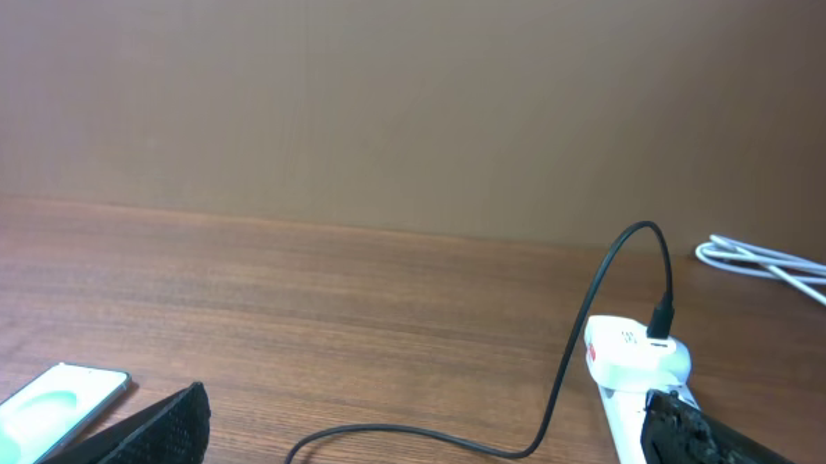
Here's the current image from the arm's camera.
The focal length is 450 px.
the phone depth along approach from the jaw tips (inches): 6.5
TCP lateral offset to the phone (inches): 10.5 to the left
